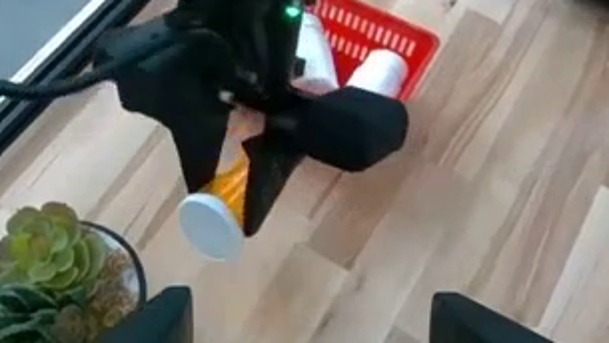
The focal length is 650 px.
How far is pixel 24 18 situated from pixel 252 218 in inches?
59.00

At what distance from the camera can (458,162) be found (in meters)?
0.524

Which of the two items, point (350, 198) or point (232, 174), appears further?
point (350, 198)

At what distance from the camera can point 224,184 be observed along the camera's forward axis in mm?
394

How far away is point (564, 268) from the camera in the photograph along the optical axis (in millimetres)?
485

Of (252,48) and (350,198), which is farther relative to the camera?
(350,198)

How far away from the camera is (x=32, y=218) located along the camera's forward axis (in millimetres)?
378

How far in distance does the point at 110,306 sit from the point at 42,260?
0.048 m

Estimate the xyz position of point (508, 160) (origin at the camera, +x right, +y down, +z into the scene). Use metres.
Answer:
(0.162, -0.008, 0.530)

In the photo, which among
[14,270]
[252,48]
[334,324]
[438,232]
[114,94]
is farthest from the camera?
[114,94]

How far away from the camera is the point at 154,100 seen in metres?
0.311

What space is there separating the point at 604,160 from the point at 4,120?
0.475 meters

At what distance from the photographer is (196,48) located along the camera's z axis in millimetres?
303

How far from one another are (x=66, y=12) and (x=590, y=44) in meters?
1.406

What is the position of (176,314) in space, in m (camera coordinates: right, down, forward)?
(-0.019, 0.021, 0.092)

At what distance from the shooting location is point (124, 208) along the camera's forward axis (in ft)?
1.553

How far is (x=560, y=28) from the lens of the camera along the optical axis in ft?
2.006

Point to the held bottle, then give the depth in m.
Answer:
(224, 212), 0.379 m
